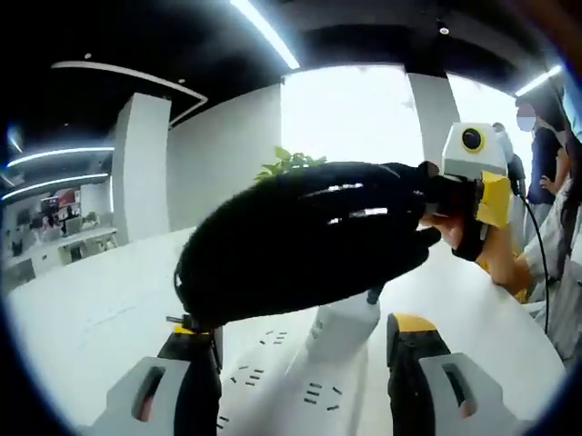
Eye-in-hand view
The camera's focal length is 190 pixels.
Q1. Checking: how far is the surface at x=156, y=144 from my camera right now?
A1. It's 75.1 in away.

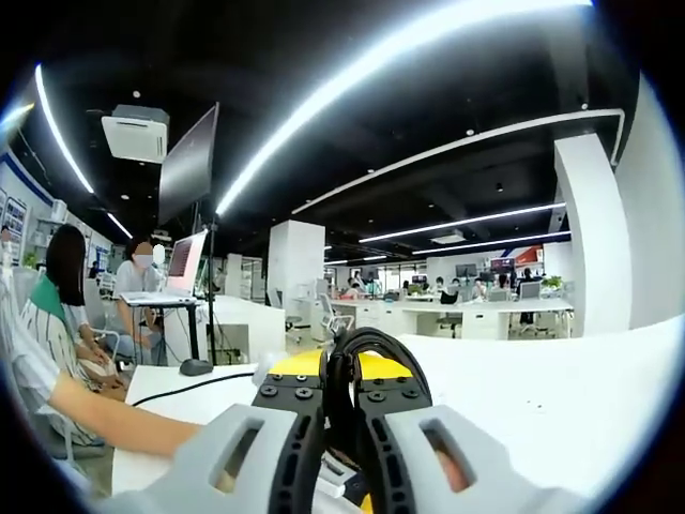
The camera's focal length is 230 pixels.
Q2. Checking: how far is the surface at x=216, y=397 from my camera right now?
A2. It's 14.0 in away.

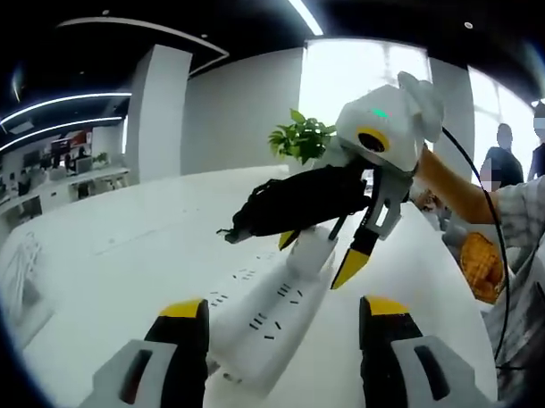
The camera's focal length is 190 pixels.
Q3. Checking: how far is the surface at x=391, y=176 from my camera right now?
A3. It's 6.1 in away.

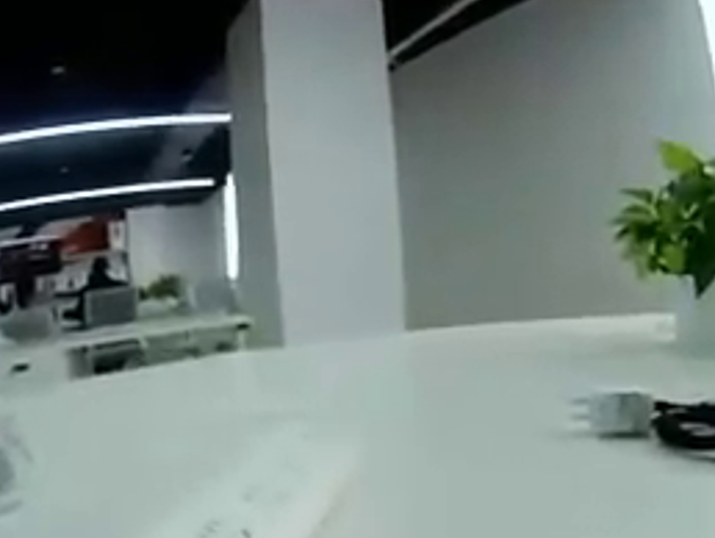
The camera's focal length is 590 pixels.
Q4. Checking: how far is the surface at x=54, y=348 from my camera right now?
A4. It's 85.7 in away.

